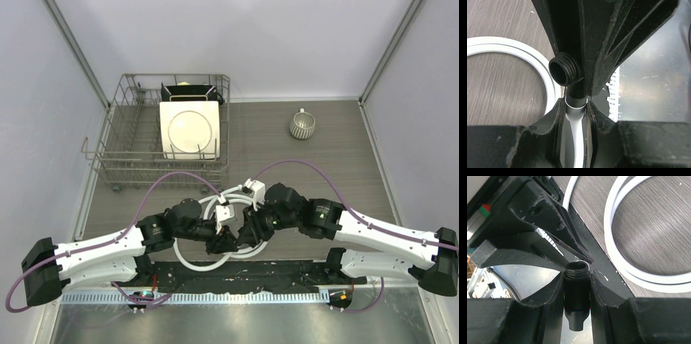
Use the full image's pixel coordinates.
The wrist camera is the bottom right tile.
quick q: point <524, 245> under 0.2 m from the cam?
Yes.

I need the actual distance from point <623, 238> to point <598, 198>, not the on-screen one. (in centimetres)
10.3

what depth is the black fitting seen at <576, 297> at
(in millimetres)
119

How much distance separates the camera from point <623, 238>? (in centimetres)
27.5

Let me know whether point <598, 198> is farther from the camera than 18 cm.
Yes.

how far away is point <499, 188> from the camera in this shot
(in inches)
3.4

